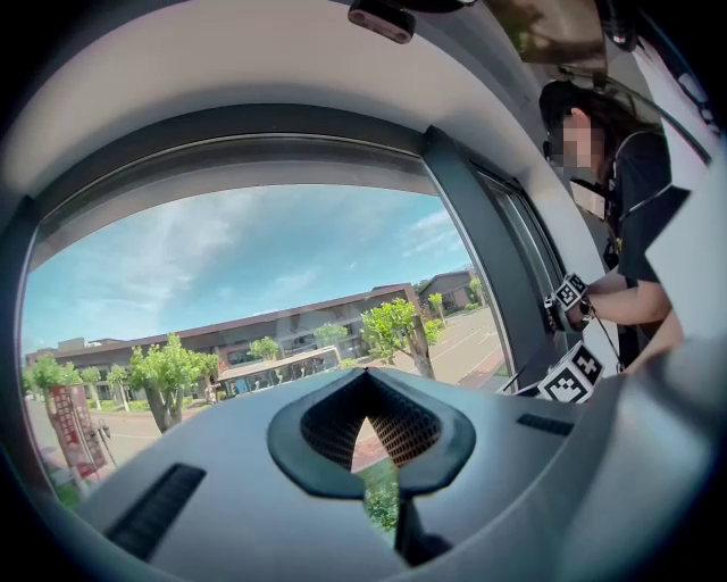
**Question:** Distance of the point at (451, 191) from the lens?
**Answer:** approx. 47.7 cm

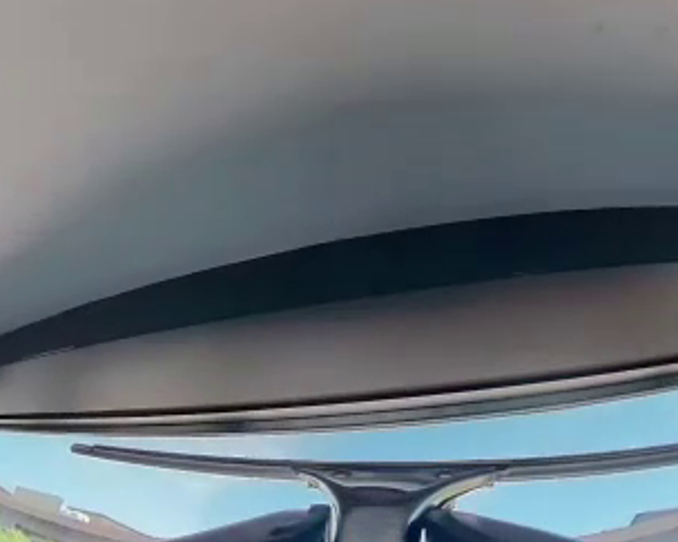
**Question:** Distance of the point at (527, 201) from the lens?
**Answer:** approx. 14.4 cm

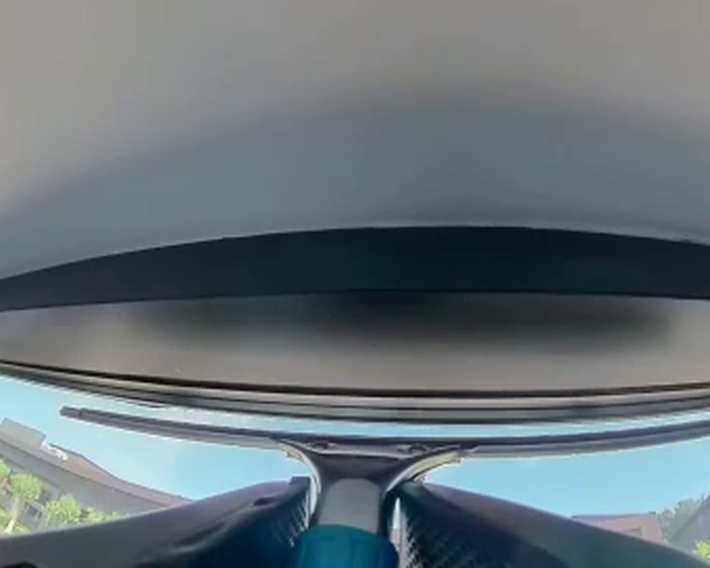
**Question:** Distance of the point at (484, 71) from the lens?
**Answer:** approx. 9.8 cm

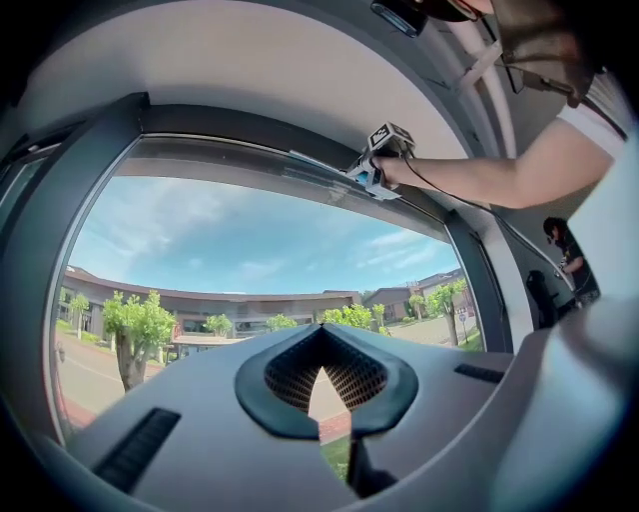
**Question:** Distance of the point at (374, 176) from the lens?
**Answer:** approx. 30.0 cm

